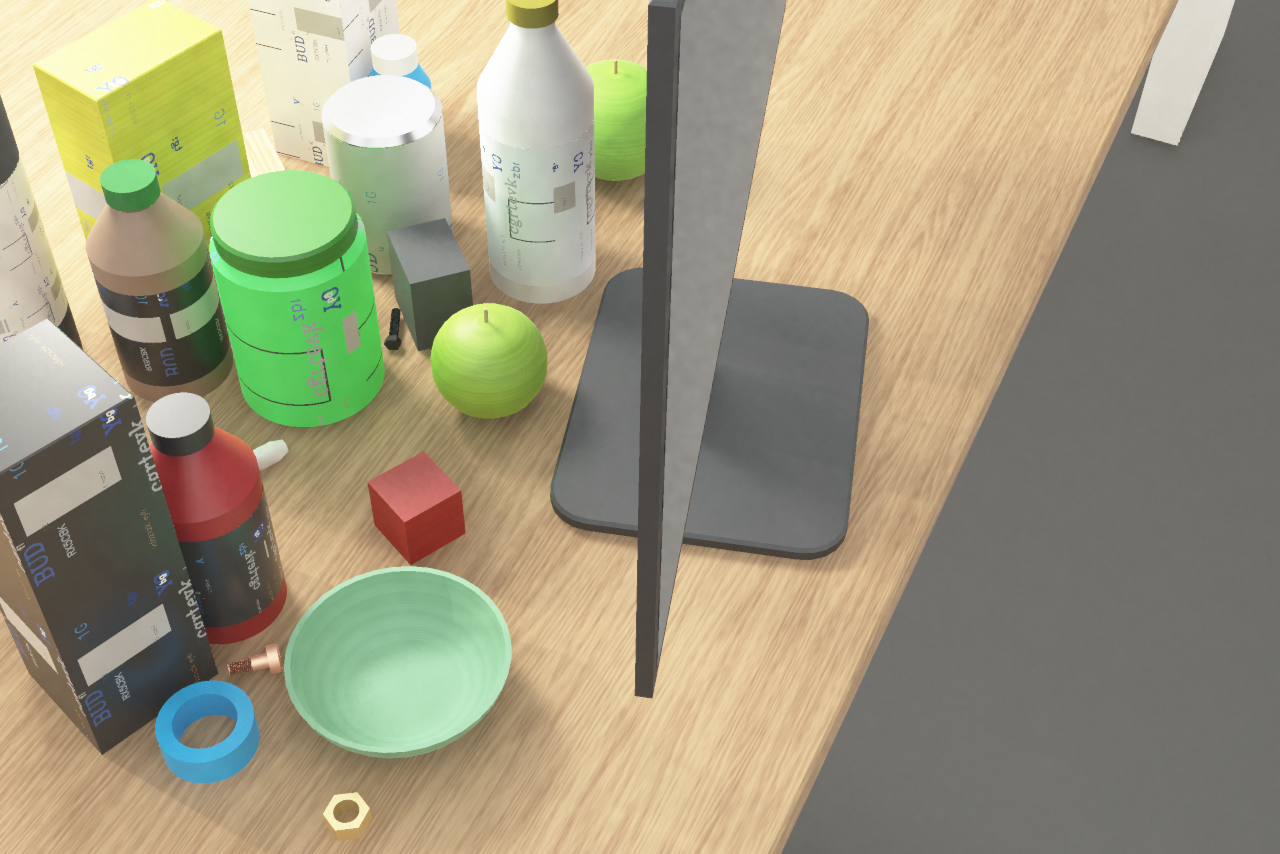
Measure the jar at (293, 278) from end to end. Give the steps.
Physical size ≈ 14.9 cm
Edges: (275, 171), (318, 425)
Size in pixels = sqrt((318 - 275)^2 + (425 - 171)^2) = 258 px
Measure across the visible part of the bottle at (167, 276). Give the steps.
Physical size ≈ 6.4 cm
Edges: (99, 294), (211, 266)
Size in pixels = sqrt((211 - 99)^2 + (294 - 266)^2) = 115 px
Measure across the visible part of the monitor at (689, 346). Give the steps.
Physical size ≈ 17.0 cm
Edges: (591, 336), (864, 364)
Size in pixels = sqrt((864 - 591)^2 + (364 - 336)^2) = 274 px
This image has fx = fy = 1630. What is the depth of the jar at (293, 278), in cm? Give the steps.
Distance from the camera = focal length * physical size / size in pixels = 1630 * 14.9 / 258 = 94.1 cm
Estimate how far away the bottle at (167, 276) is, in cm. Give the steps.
Distance from the camera = focal length * physical size / size in pixels = 1630 * 6.4 / 115 = 90.7 cm
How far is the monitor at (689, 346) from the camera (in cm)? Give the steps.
Distance from the camera = focal length * physical size / size in pixels = 1630 * 17.0 / 274 = 101.1 cm
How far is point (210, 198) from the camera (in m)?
1.009
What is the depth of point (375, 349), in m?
0.960
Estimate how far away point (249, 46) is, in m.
1.240
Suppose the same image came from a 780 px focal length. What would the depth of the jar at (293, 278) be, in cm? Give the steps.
Distance from the camera = focal length * physical size / size in pixels = 780 * 14.9 / 258 = 45.0 cm
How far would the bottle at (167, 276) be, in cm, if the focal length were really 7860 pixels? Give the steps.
Distance from the camera = focal length * physical size / size in pixels = 7860 * 6.4 / 115 = 437.4 cm
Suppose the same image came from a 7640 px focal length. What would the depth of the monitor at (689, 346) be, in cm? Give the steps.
Distance from the camera = focal length * physical size / size in pixels = 7640 * 17.0 / 274 = 474.0 cm
